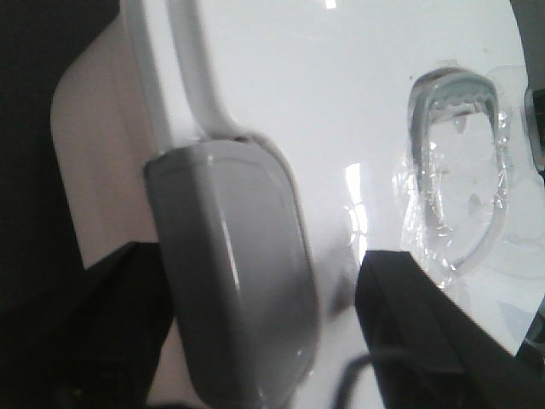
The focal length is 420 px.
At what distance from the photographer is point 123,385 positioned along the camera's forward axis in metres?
0.08

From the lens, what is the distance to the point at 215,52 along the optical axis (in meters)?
0.09

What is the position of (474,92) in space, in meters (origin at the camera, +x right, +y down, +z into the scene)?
(0.097, -0.043, 0.193)

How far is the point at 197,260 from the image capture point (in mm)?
85

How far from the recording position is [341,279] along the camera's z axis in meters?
0.11

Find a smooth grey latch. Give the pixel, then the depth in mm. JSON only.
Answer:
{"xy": [229, 281], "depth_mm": 84}

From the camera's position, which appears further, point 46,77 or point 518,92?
point 518,92

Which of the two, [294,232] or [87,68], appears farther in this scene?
[87,68]

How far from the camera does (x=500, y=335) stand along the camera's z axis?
0.23 metres

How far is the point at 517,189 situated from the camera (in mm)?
234

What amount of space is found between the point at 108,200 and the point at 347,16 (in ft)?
0.33

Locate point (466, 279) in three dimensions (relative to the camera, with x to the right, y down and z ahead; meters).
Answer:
(0.091, 0.042, 0.188)

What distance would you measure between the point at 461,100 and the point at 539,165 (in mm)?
122

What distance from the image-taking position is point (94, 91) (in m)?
0.15

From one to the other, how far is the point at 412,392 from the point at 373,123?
0.264 feet

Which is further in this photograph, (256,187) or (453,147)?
(453,147)

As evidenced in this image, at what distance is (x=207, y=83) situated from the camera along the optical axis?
0.09 m

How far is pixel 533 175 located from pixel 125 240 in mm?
242
